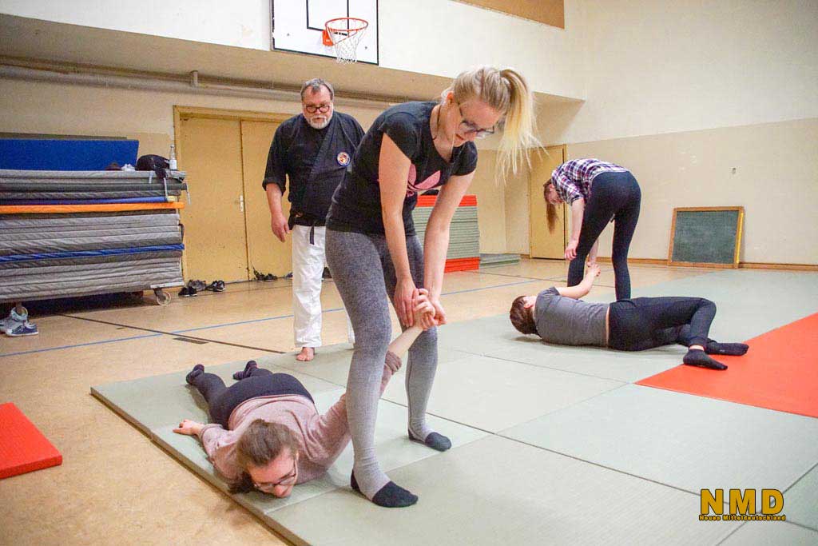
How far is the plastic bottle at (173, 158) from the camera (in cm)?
589.1
